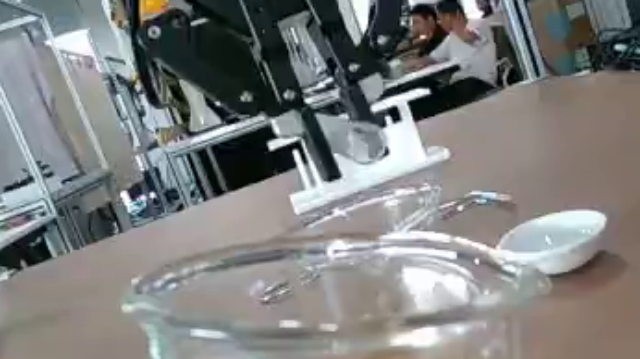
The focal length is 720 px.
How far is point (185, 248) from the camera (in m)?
0.962
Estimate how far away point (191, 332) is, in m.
0.114
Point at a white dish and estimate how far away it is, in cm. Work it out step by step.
Location: (563, 241)
Endpoints: (500, 243), (600, 243)
Apparent span = 600 − 500 = 100 px
Physical span ≈ 6.3 cm
Distance = focal length × physical span ÷ apparent span = 720 × 6.3 ÷ 100 = 45.4 cm
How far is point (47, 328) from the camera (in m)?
0.769
